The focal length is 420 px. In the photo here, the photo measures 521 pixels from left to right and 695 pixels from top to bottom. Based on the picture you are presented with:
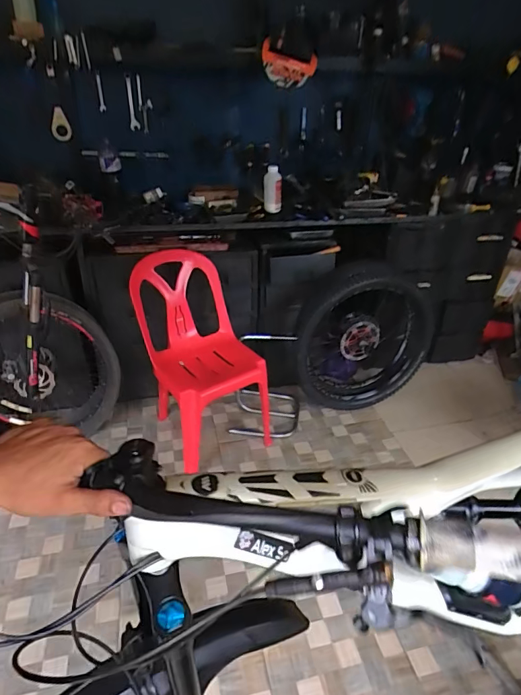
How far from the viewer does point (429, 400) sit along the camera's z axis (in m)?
2.28

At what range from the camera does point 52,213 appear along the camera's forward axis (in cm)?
121.3

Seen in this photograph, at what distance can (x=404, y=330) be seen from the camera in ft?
7.06

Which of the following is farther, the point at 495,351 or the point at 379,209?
the point at 495,351

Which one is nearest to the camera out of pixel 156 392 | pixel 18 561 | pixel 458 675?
pixel 458 675

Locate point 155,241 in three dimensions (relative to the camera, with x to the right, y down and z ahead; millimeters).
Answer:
(-416, -422, 1688)

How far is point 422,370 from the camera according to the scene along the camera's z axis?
2.34 m

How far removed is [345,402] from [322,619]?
38.80 inches

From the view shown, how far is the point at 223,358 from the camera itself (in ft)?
5.85

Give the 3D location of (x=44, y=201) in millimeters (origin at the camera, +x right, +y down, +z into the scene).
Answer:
(-596, -404, 1170)

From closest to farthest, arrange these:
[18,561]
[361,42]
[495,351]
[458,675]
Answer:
[458,675] → [18,561] → [361,42] → [495,351]

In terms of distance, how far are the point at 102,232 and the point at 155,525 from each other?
780 mm

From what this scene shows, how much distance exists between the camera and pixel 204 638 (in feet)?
2.09

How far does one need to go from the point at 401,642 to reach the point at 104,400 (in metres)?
1.41

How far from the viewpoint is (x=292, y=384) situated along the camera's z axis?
2.18 meters

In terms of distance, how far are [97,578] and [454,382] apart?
1914 millimetres

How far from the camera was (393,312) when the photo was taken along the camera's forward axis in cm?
203.5

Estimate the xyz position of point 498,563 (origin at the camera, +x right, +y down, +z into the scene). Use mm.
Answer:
(159, 144, 283)

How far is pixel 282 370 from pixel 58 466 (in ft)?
5.88

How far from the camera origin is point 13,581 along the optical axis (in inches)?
53.09

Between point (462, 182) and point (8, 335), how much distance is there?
91.28 inches

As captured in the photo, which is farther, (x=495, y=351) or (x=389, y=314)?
(x=495, y=351)

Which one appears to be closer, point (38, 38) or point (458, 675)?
point (458, 675)
